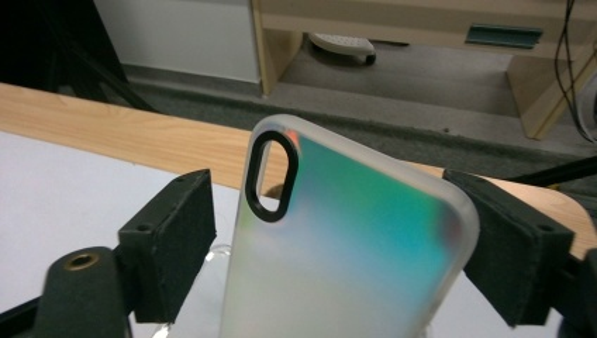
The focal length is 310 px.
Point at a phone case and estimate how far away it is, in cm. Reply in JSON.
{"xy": [349, 258], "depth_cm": 8.0}
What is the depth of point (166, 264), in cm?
7.0
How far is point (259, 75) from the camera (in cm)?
141.9
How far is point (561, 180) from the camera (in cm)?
93.5
